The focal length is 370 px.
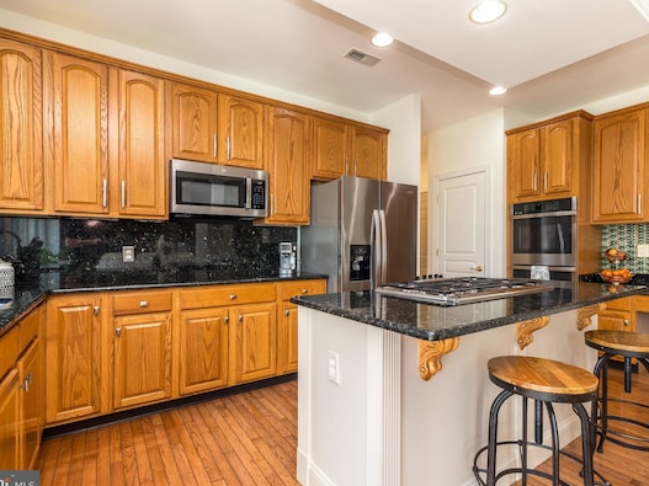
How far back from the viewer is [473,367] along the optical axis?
1630mm

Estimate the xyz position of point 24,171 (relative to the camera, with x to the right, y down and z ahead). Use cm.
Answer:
(-182, -44, 240)

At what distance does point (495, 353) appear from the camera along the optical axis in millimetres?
1719

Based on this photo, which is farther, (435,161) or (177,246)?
(435,161)

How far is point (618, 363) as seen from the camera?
325 cm

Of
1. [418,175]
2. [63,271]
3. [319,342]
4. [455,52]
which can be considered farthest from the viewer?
[418,175]

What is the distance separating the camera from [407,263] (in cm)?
353

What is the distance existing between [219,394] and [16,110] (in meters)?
2.26

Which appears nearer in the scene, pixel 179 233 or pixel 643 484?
pixel 643 484

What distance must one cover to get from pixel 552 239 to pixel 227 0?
331 cm

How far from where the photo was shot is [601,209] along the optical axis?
11.0ft

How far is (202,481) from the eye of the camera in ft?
6.16

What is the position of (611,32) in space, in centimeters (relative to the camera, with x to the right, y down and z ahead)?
(156, -115, 192)

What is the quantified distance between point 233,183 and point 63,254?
4.19 feet

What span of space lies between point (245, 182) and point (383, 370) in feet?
7.14

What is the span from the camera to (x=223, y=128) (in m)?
3.02

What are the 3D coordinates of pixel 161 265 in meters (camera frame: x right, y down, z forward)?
(-1.31, 0.18, 3.14)

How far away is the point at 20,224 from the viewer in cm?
266

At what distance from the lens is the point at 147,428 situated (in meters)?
2.43

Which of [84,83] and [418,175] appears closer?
[84,83]

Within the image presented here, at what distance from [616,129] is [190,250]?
3.97 m

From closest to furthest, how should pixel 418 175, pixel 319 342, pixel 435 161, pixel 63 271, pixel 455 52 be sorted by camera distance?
pixel 319 342 → pixel 455 52 → pixel 63 271 → pixel 418 175 → pixel 435 161

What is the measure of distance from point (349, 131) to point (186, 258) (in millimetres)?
1907
